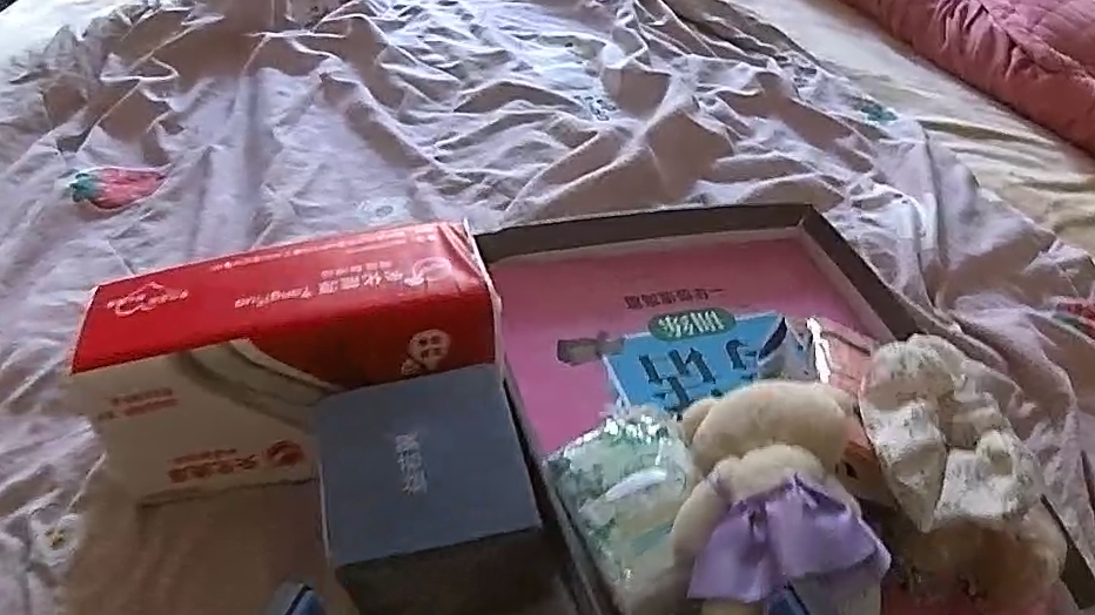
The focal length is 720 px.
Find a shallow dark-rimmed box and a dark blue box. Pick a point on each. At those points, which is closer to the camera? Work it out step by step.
Shallow dark-rimmed box: pixel (656, 224), depth ≈ 40.3 cm
Dark blue box: pixel (432, 492), depth ≈ 24.3 cm
Compare the depths: 24.3 < 40.3
Closer: dark blue box
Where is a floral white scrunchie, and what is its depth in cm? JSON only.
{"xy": [938, 433], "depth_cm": 25.4}
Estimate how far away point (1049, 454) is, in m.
0.339
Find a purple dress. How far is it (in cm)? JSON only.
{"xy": [767, 486], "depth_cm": 21.7}
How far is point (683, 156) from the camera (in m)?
0.488
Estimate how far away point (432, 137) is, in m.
0.509
